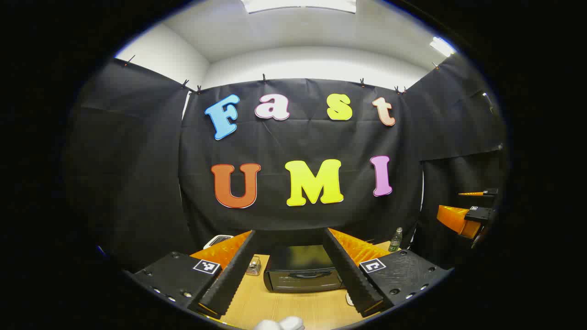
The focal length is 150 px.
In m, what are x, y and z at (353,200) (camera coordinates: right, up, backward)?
(0.352, -0.205, -0.764)

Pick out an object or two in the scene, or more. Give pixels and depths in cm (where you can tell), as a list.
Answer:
- small glass jar (253, 266)
- wooden table (284, 307)
- black electric oven (302, 275): 32.4 cm
- bottle (395, 239): 46.8 cm

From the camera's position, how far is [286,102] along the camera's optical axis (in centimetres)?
81.4

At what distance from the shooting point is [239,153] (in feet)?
2.601

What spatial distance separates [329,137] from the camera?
31.74 inches

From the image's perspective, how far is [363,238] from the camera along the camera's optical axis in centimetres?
74.4

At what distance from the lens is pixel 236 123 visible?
0.802 m

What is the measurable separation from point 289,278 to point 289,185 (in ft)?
1.744

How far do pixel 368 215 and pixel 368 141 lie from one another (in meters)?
0.507

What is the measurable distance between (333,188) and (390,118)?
0.696 m

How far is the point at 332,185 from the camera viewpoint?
785 mm

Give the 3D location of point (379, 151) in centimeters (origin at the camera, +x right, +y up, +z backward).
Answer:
(54.8, 12.5, -78.3)

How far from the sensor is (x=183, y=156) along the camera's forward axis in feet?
2.386

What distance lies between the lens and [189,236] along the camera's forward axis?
26.33 inches

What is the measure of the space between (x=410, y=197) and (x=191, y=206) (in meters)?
1.475

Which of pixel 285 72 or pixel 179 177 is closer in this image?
pixel 179 177
